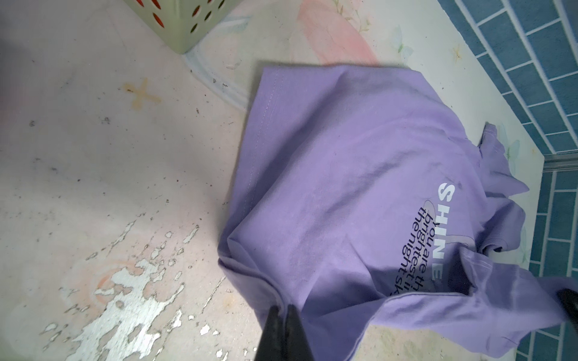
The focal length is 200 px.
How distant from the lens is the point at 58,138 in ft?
0.432

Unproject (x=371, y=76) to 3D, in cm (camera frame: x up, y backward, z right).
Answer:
(13.0, -24.0, 10.5)

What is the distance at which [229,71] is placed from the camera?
0.178 metres

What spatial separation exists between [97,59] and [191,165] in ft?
0.288

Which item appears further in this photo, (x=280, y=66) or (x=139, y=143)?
(x=280, y=66)

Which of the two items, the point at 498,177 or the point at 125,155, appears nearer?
the point at 125,155

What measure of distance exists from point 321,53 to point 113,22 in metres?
0.182

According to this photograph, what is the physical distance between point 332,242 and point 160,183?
16.5 cm

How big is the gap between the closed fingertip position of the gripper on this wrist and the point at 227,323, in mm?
119

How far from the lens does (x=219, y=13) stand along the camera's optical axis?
0.539ft

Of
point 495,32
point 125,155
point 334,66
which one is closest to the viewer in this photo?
point 125,155

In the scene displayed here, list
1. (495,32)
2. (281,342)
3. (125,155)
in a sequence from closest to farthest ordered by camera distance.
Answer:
(281,342) → (125,155) → (495,32)

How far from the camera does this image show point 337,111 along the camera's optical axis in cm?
20.9

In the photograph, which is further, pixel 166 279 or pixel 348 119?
pixel 348 119

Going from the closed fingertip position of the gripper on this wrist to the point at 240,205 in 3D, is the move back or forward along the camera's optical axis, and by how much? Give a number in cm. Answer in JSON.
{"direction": "forward", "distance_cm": 8.7}

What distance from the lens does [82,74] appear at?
13.6 centimetres

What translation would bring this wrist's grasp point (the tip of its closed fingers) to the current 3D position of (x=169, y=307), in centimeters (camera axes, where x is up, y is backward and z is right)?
(-3.5, -6.9, -9.1)

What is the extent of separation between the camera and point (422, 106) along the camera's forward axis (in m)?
0.270

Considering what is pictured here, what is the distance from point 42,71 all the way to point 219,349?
23.0cm

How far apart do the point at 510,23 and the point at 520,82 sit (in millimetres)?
155

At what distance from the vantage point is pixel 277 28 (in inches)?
7.75

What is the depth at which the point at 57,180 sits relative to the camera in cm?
13.2

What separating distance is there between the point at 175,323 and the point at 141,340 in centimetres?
2.4

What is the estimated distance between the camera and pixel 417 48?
0.987ft

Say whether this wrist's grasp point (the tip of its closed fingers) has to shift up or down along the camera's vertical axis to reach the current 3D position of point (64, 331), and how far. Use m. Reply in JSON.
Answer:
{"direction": "down", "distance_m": 0.036}

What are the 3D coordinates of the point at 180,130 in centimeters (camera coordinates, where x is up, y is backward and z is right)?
(4.7, -16.2, -8.2)

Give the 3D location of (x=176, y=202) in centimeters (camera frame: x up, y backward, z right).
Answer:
(-0.7, -16.3, -8.5)
